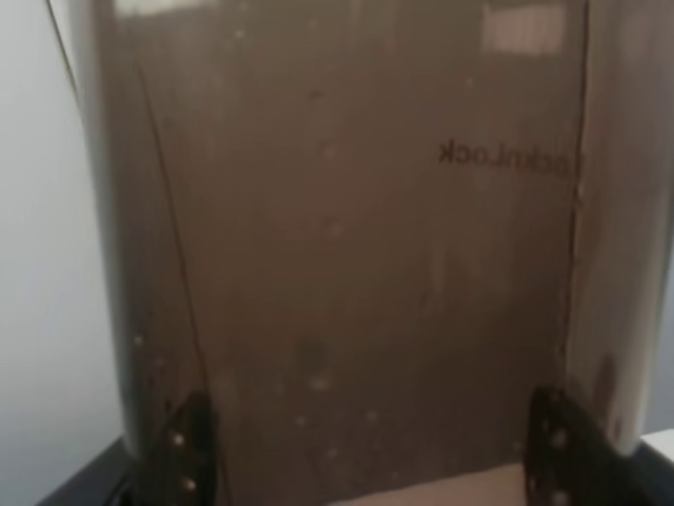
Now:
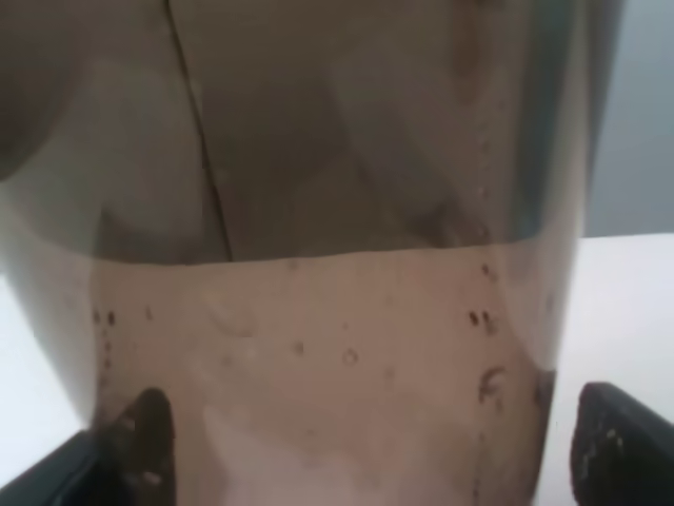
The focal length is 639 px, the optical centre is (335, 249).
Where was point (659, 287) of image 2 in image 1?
out of view
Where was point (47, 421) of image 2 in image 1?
out of view
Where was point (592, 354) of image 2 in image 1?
out of view
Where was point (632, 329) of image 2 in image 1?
out of view
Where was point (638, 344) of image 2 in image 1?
out of view
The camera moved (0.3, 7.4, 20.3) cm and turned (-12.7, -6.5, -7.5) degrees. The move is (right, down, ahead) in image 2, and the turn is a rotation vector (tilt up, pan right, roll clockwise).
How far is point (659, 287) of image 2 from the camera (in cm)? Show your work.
Same point in image 1: out of view, so can't triangulate
Estimated depth ~ 23.4 cm
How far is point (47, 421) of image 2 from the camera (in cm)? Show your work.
Same point in image 1: out of view, so can't triangulate
Estimated depth ~ 20.3 cm
